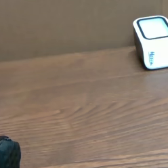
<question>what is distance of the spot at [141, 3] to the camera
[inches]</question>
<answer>22.0 inches</answer>
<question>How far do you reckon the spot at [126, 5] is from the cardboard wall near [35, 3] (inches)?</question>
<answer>9.4 inches</answer>
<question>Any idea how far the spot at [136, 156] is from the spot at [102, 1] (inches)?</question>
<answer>16.4 inches</answer>
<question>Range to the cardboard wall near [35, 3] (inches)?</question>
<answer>23.3 inches</answer>
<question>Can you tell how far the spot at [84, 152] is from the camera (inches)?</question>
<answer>12.7 inches</answer>
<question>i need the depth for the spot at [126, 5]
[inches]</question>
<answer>22.3 inches</answer>
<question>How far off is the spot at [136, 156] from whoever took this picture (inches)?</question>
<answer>11.7 inches</answer>
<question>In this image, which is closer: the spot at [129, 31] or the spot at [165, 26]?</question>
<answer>the spot at [165, 26]</answer>
